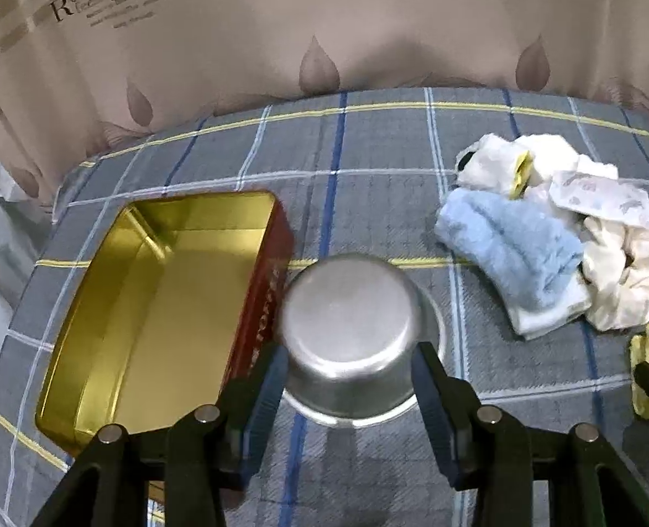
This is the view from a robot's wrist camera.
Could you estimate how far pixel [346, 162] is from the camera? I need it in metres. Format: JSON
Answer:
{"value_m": 0.342}
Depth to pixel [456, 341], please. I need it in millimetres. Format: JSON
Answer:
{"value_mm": 218}
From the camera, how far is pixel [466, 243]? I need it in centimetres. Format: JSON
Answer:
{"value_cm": 22.8}
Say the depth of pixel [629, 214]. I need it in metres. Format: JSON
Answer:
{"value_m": 0.167}
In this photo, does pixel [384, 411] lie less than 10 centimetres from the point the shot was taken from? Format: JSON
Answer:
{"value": false}
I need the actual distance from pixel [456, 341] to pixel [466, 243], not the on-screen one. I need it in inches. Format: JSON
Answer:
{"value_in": 2.8}
